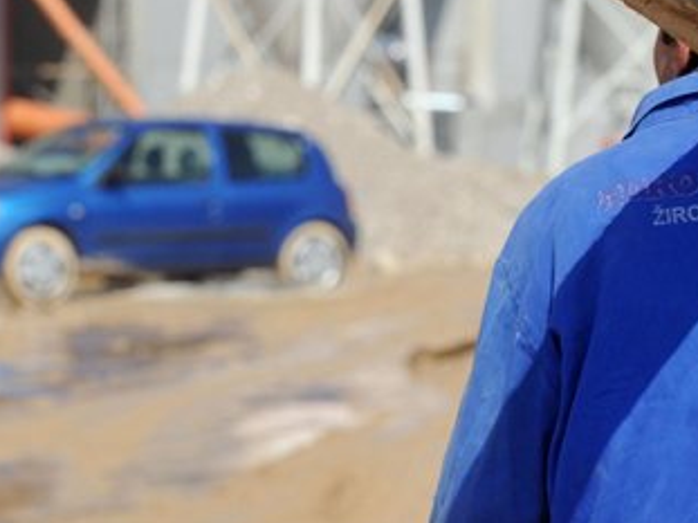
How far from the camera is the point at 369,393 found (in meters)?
16.3

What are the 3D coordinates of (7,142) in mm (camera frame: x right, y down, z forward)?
(-4513, -1575, 33702)

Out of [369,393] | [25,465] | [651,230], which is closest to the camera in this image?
[651,230]

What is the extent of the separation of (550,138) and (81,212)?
2384cm

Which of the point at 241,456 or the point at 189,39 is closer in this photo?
the point at 241,456

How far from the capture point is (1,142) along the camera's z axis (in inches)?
1324

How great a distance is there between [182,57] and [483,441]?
33078mm

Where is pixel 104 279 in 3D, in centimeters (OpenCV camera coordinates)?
(-222, 16, 2315)

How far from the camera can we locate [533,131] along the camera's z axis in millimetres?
47608

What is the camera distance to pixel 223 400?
16.0m

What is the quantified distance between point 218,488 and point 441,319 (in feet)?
24.6

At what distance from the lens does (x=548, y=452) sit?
3.41 meters

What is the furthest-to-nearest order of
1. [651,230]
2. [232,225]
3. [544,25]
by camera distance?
[544,25]
[232,225]
[651,230]

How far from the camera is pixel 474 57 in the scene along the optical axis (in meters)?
48.6

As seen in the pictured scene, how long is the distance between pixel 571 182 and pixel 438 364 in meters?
14.0

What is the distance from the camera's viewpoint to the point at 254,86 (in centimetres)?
3362

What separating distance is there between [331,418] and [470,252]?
1440cm

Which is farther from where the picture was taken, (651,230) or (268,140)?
(268,140)

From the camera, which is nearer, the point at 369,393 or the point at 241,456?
the point at 241,456

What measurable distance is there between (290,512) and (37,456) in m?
2.63

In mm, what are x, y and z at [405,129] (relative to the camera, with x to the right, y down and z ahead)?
(895, -2113, 40480)

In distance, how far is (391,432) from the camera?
14.2 metres

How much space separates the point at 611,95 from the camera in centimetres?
4367
